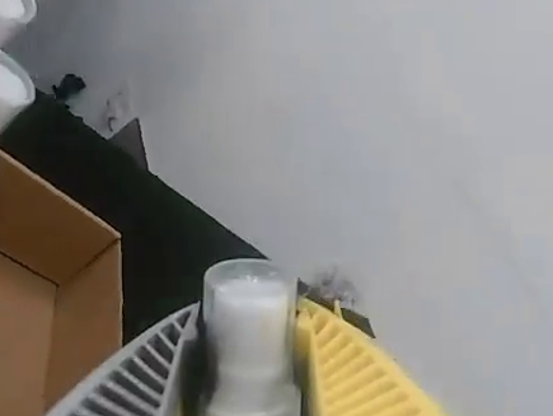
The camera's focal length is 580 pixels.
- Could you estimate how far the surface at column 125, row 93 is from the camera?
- about 1.73 m
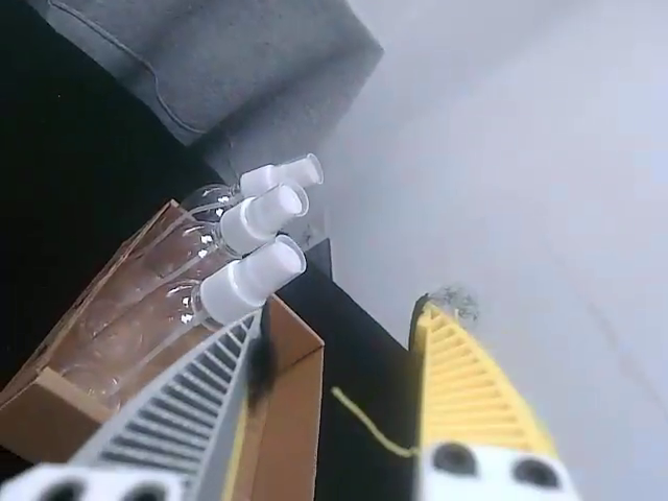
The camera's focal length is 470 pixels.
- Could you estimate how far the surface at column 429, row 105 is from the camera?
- about 1.55 m
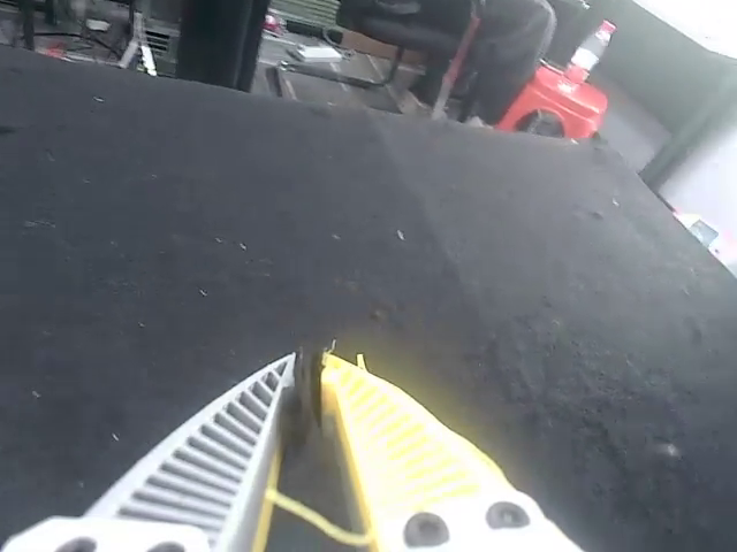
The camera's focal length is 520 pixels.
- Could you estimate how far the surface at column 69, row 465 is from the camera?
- about 0.18 m
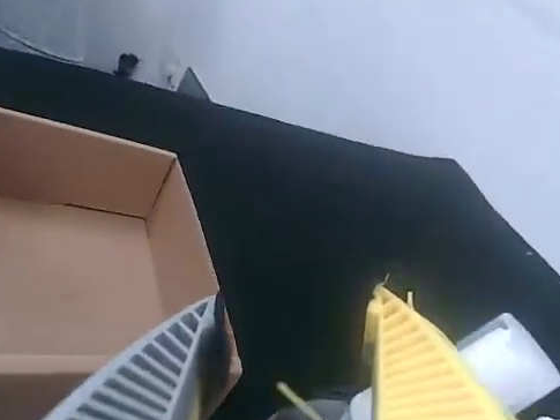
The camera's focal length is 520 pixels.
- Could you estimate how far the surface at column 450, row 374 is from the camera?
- about 0.10 m
